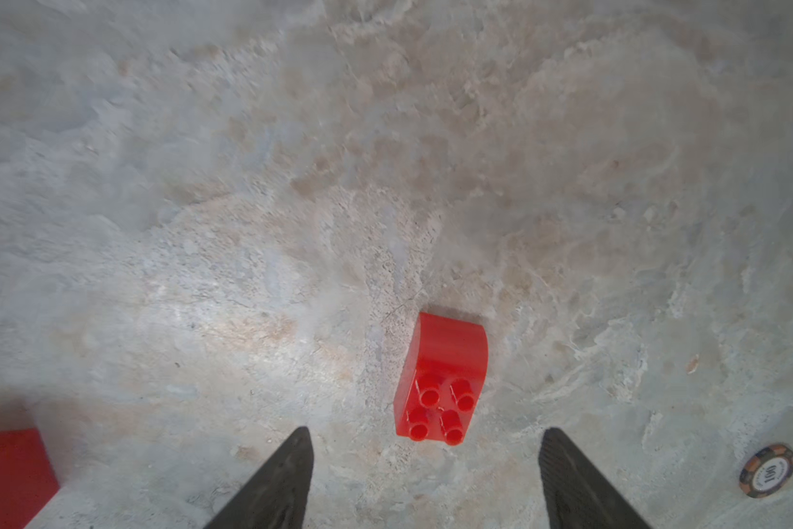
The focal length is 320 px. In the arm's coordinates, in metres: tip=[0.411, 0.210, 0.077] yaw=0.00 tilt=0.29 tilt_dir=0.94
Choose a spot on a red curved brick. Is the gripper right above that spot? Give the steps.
Red curved brick: pixel (441, 376)
Spot straight below the gripper: (411, 356)
Offset right in the picture ~ 0.012 m
Offset up in the picture ~ -0.007 m
Picture right, in the arm's axes = (cos(yaw), sin(yaw)) = (cos(0.00), sin(0.00)) = (1.000, 0.000)
Picture up, in the arm's axes = (-sin(yaw), cos(yaw)) = (0.000, 1.000)
Move = offset right * picture right + offset up * picture up = 0.012 * (1.000, 0.000) + (-0.007) * (0.000, 1.000) = (0.012, -0.007) m
Goal = tip + move = (0.411, 0.210) + (0.012, -0.007) = (0.423, 0.203) m
Length of the move = sqrt(0.012**2 + (-0.007)**2) = 0.014 m
Lined up (within 0.02 m)? 0.014 < 0.02, so yes
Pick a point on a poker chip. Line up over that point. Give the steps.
Poker chip: pixel (767, 470)
Spot straight below the gripper: (411, 356)
Offset right in the picture ~ 0.249 m
Offset up in the picture ~ -0.111 m
Picture right, in the arm's axes = (cos(yaw), sin(yaw)) = (cos(0.00), sin(0.00)) = (1.000, 0.000)
Picture up, in the arm's axes = (-sin(yaw), cos(yaw)) = (0.000, 1.000)
Move = offset right * picture right + offset up * picture up = 0.249 * (1.000, 0.000) + (-0.111) * (0.000, 1.000) = (0.249, -0.111) m
Goal = tip + move = (0.411, 0.210) + (0.249, -0.111) = (0.660, 0.099) m
Length of the move = sqrt(0.249**2 + (-0.111)**2) = 0.273 m
Lined up before moving (within 0.02 m)? 0.273 >= 0.02, so no
